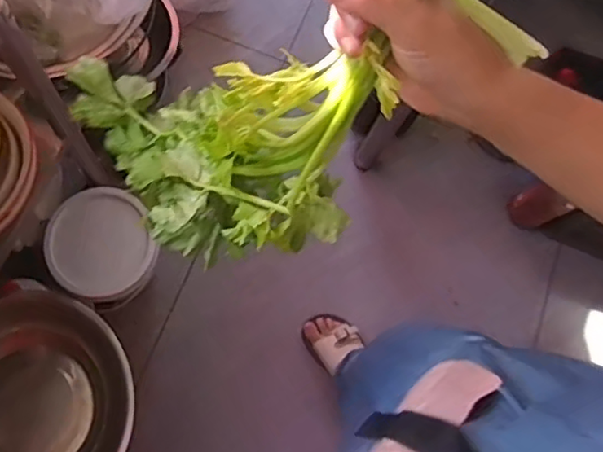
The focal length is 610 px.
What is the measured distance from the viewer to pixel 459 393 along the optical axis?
532 mm

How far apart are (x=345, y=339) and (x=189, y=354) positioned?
33.2cm

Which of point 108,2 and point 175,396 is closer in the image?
point 108,2

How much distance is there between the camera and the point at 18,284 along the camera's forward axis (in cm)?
108.5

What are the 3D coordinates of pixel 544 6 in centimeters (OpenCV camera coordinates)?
(30.2, -27.7, 78.5)

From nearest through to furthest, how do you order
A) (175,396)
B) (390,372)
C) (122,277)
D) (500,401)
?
(500,401) → (390,372) → (122,277) → (175,396)

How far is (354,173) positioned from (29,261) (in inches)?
27.24

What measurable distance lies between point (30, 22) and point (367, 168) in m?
0.752

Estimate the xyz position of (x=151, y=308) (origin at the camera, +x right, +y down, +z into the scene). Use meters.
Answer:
(-0.322, 0.174, 1.304)

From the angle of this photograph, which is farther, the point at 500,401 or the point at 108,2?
the point at 108,2

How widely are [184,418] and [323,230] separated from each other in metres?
0.964

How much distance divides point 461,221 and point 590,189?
3.233 ft

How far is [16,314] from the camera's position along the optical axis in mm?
975

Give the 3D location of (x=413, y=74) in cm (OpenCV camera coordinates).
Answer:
(5.8, -8.1, 32.7)

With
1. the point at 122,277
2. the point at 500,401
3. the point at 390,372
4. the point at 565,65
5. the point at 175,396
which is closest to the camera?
the point at 500,401

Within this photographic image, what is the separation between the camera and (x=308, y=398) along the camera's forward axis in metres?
1.359

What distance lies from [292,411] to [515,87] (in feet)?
3.702

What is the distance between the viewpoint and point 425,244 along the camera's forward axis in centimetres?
136.5

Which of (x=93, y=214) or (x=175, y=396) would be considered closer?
(x=93, y=214)

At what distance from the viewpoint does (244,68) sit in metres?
0.402

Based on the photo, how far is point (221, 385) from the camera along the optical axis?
4.391 feet

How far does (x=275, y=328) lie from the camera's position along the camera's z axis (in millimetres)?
1357

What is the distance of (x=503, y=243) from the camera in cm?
133.0
